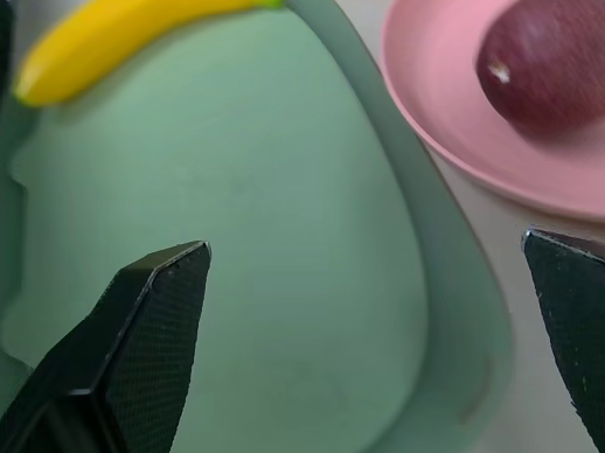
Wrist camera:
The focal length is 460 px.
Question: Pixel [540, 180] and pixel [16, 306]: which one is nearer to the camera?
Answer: Pixel [540, 180] is the nearer one.

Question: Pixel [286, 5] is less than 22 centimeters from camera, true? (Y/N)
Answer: N

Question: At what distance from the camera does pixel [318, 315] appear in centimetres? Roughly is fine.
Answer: It's roughly 18 centimeters from the lens.

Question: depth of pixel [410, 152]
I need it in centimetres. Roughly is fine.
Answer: Maybe 21 centimeters.

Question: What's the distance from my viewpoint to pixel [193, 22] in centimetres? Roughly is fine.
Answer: Looks like 28 centimeters.

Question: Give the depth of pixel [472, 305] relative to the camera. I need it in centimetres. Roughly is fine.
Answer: 17 centimeters.

